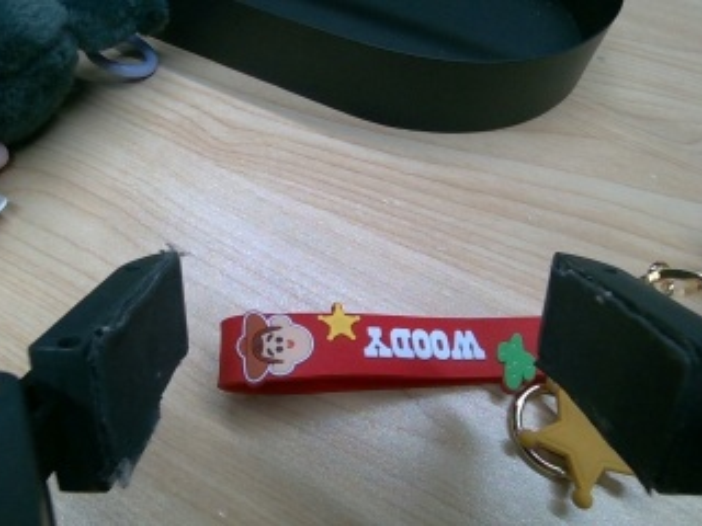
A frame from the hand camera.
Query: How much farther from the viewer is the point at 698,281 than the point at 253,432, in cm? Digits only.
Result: 2.3
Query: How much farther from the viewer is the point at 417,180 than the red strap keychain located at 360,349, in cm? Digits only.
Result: 5.1
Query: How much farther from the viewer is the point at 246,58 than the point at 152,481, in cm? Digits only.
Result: 7.8
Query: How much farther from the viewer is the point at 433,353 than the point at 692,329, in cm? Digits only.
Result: 5.2
